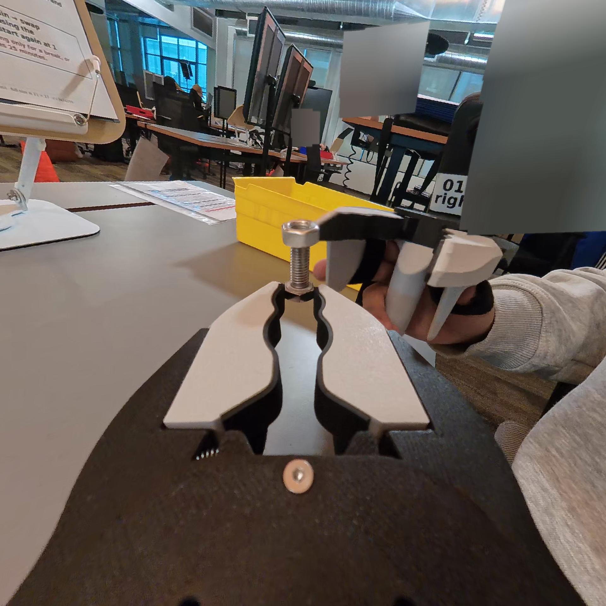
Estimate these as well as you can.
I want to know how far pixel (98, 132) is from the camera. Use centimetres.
32.6cm
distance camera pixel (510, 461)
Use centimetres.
26.9cm
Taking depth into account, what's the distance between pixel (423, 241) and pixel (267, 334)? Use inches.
5.6in
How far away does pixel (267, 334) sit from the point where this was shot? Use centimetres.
9.3cm
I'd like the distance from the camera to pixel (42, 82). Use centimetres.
26.9cm
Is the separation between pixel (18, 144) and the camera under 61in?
no
